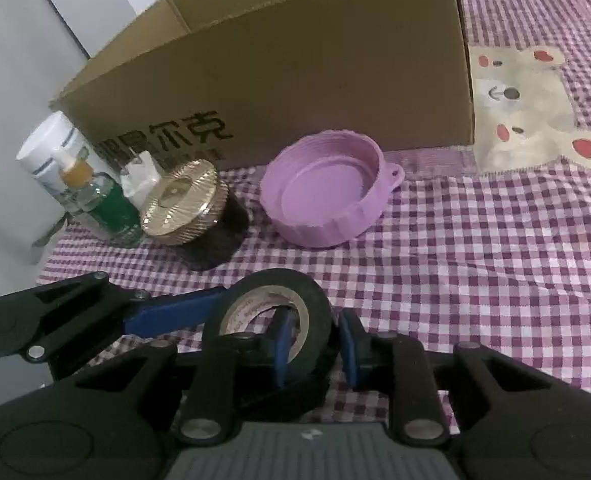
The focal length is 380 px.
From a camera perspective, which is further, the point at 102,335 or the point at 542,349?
the point at 102,335

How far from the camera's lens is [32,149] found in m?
0.227

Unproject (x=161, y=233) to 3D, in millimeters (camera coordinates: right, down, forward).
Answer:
(-79, -4, 214)

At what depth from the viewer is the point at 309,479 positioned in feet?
0.152

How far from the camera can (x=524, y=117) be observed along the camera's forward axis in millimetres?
203

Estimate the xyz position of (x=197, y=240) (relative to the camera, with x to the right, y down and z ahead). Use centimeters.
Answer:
(-5.9, 0.0, 22.2)

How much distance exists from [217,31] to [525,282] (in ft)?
0.649

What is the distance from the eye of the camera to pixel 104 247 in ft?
0.998

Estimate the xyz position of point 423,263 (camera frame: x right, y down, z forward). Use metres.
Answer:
(0.062, 0.012, 0.176)

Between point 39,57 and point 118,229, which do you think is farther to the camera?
point 39,57

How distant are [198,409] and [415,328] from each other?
123mm

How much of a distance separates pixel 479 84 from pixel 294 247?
0.181 m

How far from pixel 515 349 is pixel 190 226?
7.10 inches

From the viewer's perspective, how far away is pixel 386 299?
17.6 cm

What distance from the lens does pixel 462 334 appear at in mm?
150

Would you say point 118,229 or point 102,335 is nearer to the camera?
point 102,335

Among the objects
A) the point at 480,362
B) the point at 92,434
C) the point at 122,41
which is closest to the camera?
the point at 92,434

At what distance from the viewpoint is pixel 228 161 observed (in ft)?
0.899

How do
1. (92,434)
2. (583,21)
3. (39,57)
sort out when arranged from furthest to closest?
1. (39,57)
2. (583,21)
3. (92,434)

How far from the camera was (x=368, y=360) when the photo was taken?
9.5 cm

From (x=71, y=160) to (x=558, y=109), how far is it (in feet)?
1.120

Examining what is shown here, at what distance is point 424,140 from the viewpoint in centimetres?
21.3

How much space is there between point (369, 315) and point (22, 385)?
166 mm
